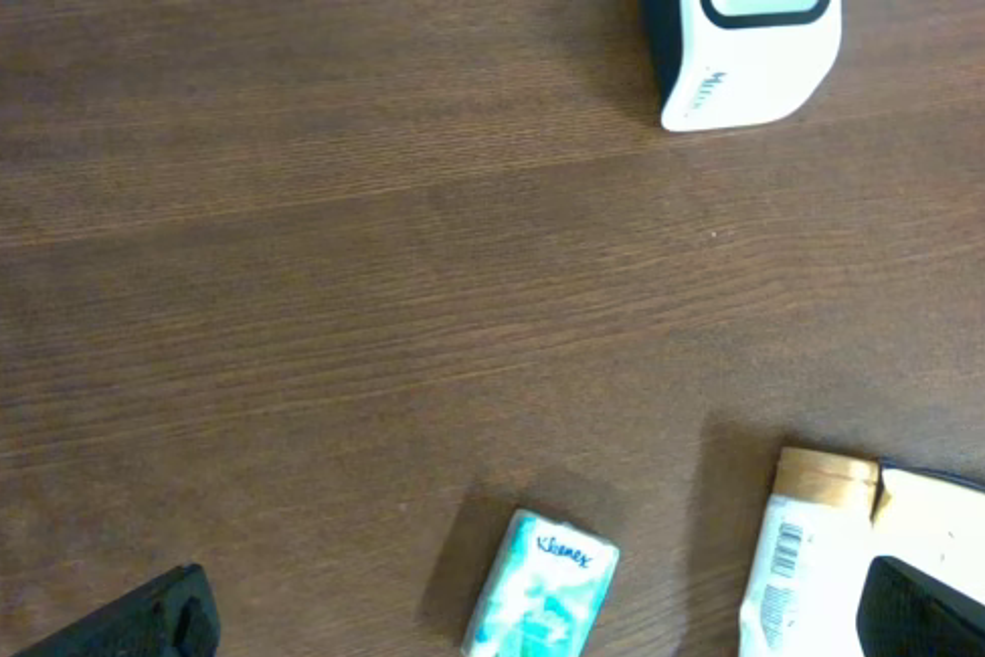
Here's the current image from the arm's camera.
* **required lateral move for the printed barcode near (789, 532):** right
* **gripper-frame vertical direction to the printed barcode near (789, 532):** down
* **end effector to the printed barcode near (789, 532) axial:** 192 millimetres
